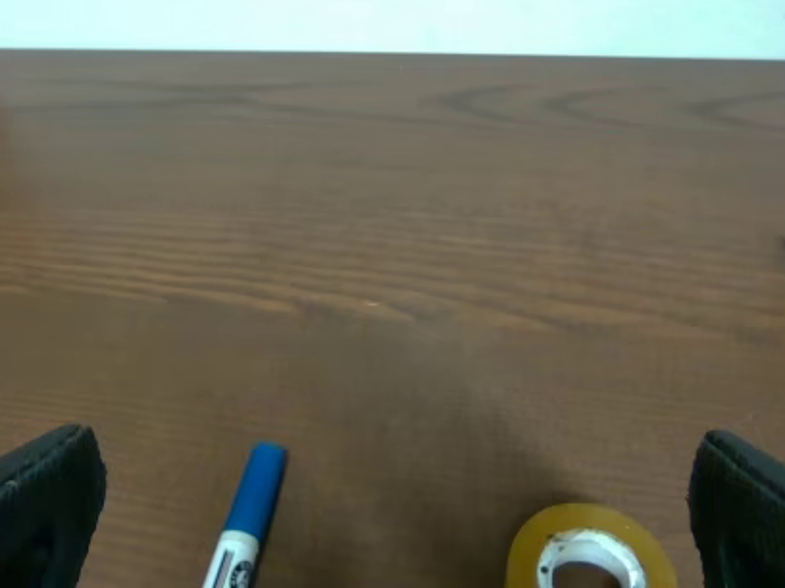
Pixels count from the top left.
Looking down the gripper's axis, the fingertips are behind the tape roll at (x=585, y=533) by 81mm.
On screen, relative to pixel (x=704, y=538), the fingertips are higher.
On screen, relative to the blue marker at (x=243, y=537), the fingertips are higher.
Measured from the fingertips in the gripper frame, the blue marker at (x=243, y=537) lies 52mm to the left, 123mm down and 85mm forward.
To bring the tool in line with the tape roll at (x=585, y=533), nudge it right.
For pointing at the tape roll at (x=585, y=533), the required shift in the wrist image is down.
